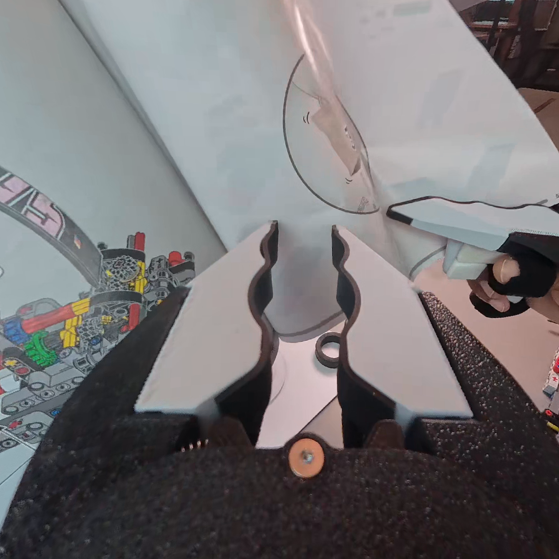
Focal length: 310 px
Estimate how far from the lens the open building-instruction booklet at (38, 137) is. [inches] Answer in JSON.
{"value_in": 5.1}
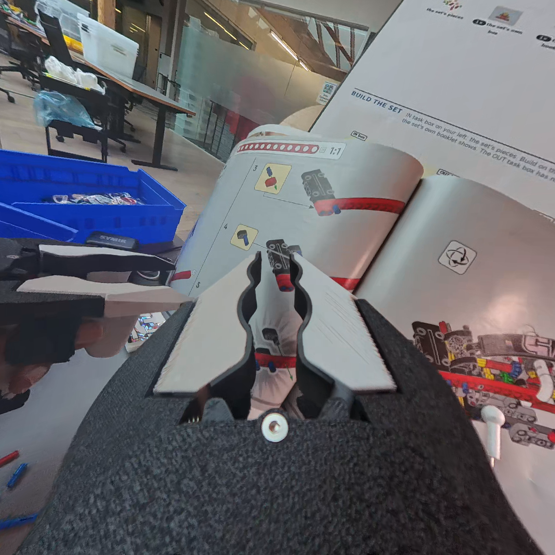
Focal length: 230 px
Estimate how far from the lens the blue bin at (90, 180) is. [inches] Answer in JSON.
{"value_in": 21.5}
